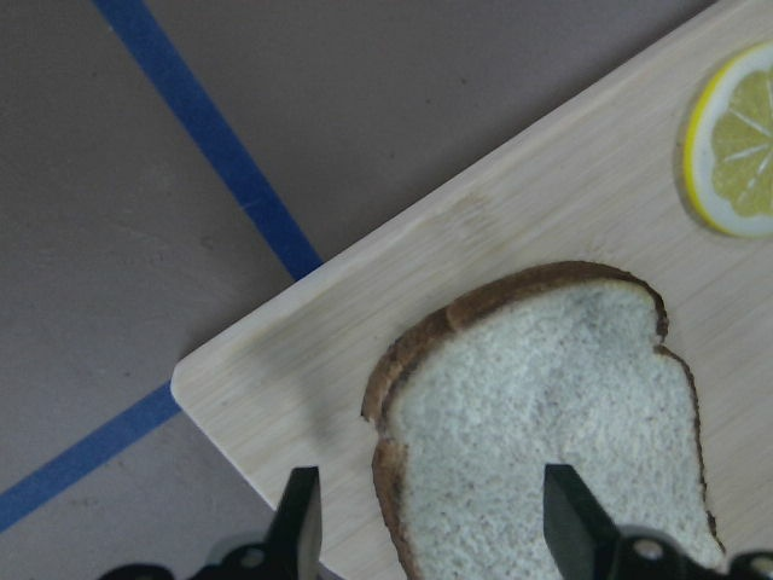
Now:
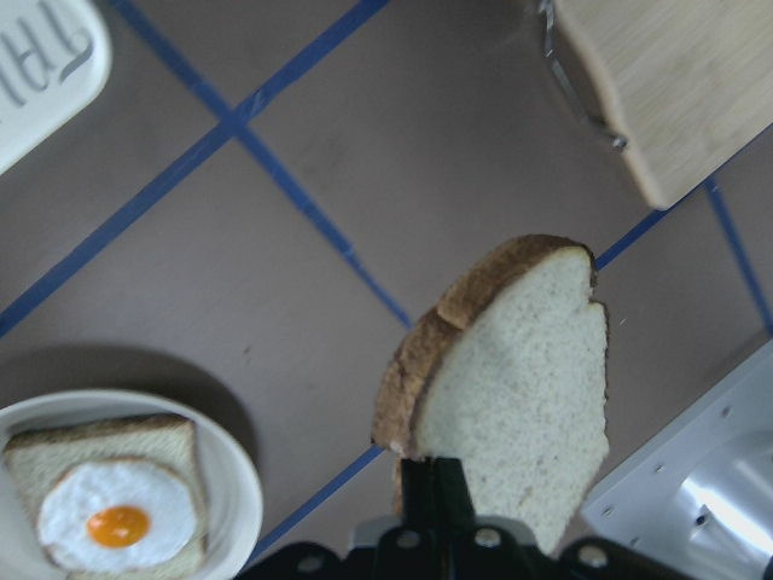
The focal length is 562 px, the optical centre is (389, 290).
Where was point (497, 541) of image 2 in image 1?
on the gripper
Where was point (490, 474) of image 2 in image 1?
moved
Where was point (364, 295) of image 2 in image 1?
out of view
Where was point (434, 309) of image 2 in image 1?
moved
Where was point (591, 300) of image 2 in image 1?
moved
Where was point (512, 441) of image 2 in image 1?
moved
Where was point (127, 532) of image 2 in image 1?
out of view
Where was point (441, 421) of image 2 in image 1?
moved
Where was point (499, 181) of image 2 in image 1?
out of view
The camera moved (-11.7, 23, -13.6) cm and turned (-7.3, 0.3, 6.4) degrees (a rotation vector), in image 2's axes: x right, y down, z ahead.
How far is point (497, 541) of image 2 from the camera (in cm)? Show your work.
Match in image 1: it moves with the camera, so can't triangulate
Depth ~ 11.2 cm
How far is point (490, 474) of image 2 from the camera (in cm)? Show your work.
Match in image 1: it moved, so can't triangulate
Depth ~ 17.2 cm
